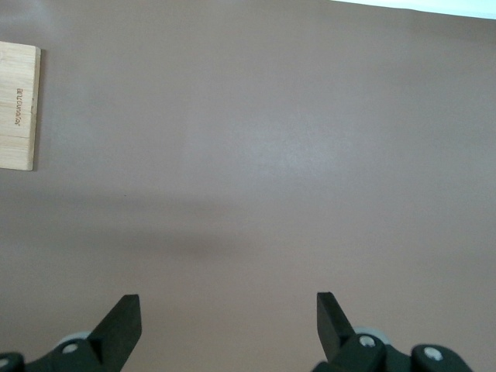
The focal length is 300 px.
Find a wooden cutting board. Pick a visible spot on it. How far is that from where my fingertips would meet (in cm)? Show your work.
Where the fingertips would meet: at (230, 296), depth ≈ 16.4 cm
Wooden cutting board: at (19, 60), depth ≈ 56.2 cm
Forward = object depth − fingertip depth = 56.2 − 16.4 = 39.8 cm
Right of the fingertips ≈ -42.4 cm
Down from the fingertips ≈ -30.0 cm
Distance = √(forward² + right² + down²) = √(39.8² + (-42.4)² + (-30.0)²) = 65.4 cm
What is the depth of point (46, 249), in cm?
59.5
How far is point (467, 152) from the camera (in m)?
0.618
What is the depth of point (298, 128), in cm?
60.4
